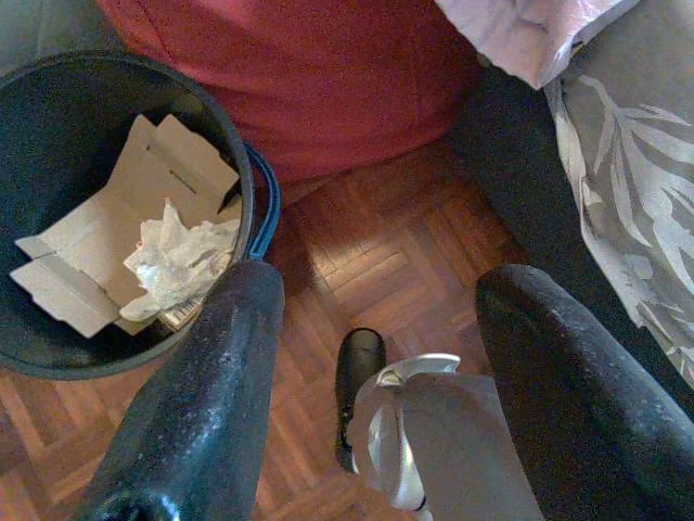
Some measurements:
(1) Does the wooden floor at (369, 250) lie farther from the camera than the black bin at (247, 175)?
Solution: Yes
(2) What's the depth of pixel (367, 205) in this frame? Roughly is fine. Tell me briefly.
Solution: Approximately 67 cm.
(3) Pixel (221, 58) and pixel (255, 162): distance? Roughly is fine. Tell me briefly.
Solution: Roughly 11 cm in a straight line.
(4) From pixel (53, 185), how far is the wooden floor at (369, 250)? Roughly is fine. Tell me briefly.
Solution: 41 cm or so.
